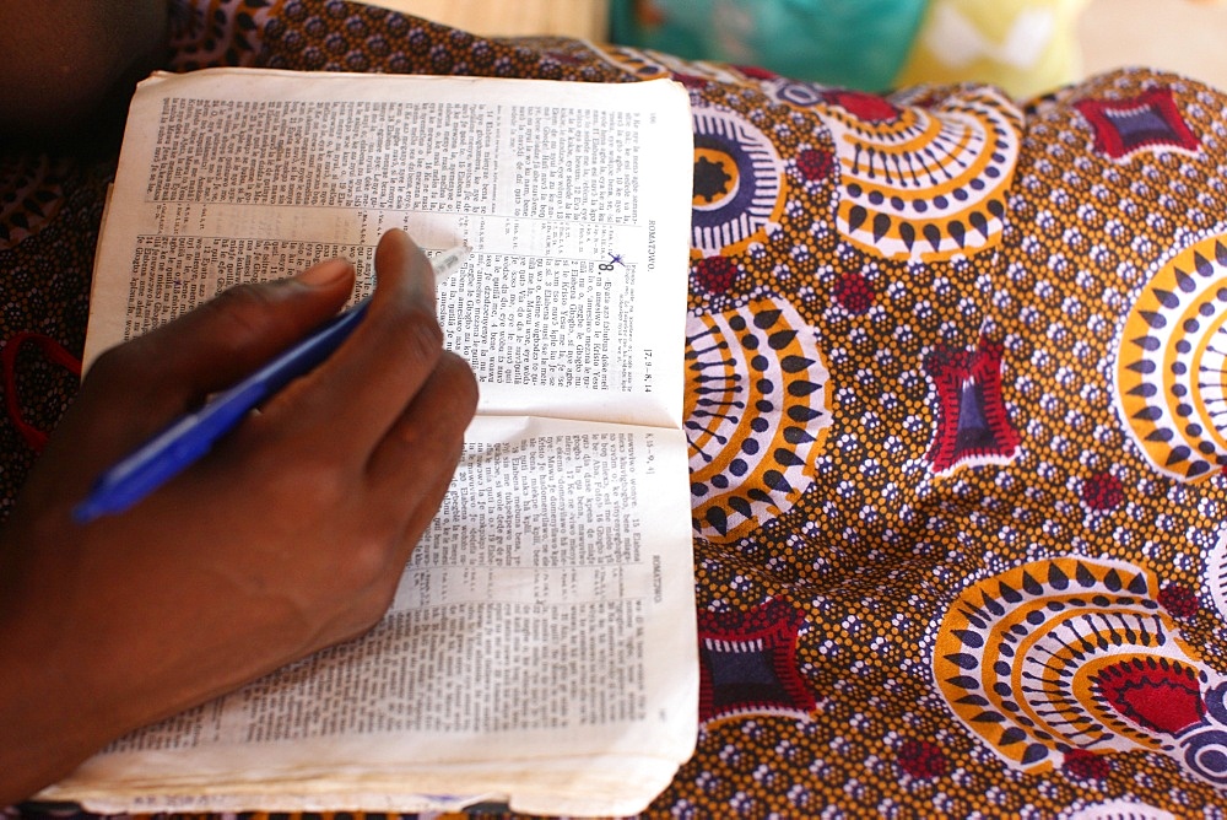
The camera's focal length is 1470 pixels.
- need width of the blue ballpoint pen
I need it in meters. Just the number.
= 0.008
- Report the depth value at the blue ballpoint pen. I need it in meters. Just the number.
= 0.378
